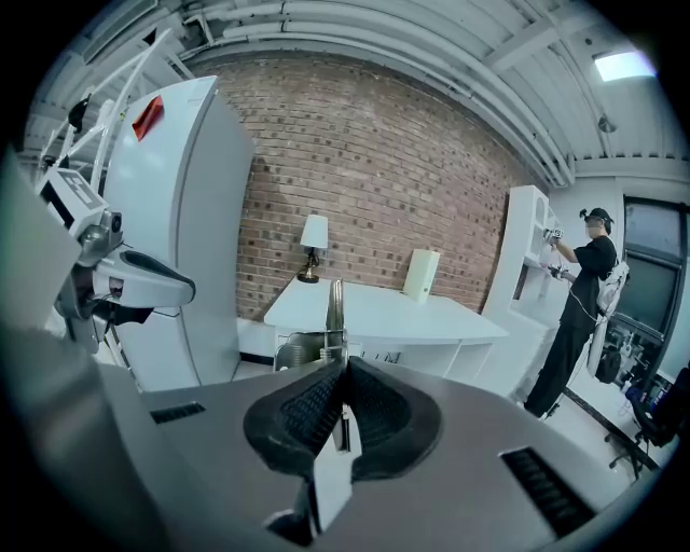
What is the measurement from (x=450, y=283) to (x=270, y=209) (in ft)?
4.866

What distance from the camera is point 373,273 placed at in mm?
1128

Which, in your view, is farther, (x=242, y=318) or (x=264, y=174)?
(x=242, y=318)

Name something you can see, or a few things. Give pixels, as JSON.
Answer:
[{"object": "tall white cabinet", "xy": [182, 215]}]

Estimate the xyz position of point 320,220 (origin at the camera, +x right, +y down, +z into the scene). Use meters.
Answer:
(-0.139, -0.299, 0.869)

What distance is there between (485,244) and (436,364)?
1190 millimetres

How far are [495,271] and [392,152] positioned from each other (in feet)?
4.866

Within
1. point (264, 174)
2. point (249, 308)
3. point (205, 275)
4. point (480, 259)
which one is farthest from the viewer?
point (480, 259)

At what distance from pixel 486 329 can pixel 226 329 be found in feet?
5.040

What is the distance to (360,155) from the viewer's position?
92.8 centimetres

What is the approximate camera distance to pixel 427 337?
1.839 ft

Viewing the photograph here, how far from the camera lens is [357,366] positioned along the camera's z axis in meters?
0.095

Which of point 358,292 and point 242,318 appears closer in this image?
point 358,292

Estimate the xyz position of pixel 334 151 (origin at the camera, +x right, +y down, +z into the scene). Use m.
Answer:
(-0.071, -0.793, 0.901)

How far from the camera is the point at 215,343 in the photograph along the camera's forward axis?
0.707 m

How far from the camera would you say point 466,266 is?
4.045 feet

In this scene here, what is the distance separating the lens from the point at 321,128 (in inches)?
33.44

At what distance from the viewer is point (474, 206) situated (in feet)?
3.655
